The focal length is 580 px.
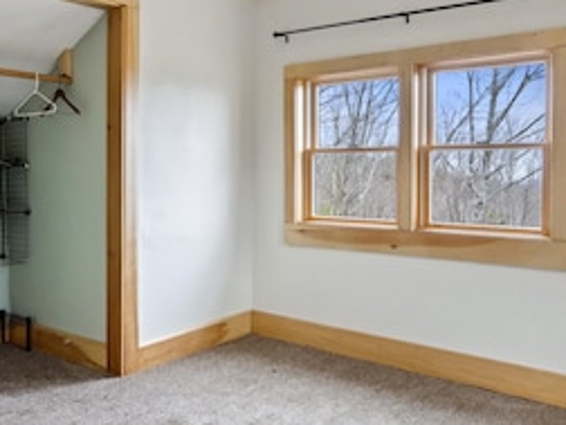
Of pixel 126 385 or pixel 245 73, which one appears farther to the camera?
pixel 245 73

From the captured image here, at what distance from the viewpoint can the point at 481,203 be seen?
11.0 feet

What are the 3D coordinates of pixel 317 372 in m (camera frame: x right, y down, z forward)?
(0.20, 0.93, 3.53)

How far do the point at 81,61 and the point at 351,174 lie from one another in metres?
1.89

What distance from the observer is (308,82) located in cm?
399

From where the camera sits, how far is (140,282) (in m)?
3.49

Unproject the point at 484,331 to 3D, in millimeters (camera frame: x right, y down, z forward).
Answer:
(1109, 646, 3270)

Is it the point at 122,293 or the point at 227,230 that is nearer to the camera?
the point at 122,293

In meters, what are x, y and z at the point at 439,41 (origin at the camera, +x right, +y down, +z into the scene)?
(0.90, -1.00, 3.32)

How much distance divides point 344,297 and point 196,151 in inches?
53.4

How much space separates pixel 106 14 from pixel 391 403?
271cm

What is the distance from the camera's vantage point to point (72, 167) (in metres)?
3.73

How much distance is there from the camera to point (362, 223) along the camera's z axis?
3834mm

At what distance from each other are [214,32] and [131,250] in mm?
1564

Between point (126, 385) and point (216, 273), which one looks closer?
point (126, 385)

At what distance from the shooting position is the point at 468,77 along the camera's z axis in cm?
336

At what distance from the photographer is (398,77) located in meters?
3.55

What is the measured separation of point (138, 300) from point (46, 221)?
99cm

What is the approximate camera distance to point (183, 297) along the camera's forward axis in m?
3.77

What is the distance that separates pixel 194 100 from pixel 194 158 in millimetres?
382

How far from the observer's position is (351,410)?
2992 millimetres
